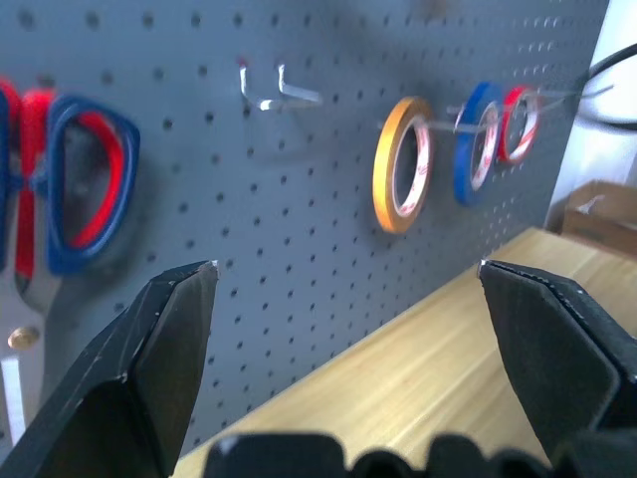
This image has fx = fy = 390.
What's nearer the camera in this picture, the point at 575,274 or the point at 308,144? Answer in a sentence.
Between the point at 575,274 and the point at 308,144, the one closer to the camera is the point at 308,144.
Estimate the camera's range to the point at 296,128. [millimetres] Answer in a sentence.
The range from the camera to the point at 296,128 is 273 millimeters.
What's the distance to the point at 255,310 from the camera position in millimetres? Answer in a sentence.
The range from the camera to the point at 255,310 is 316 millimeters.
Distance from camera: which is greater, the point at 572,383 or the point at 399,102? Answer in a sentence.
Comparing the point at 572,383 with the point at 399,102, the object at greater depth is the point at 399,102.
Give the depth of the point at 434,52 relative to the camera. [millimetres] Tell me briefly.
The point at 434,52 sits 336 millimeters from the camera.
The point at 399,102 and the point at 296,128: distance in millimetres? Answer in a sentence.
From the point at 399,102 to the point at 296,128 it is 108 millimeters.
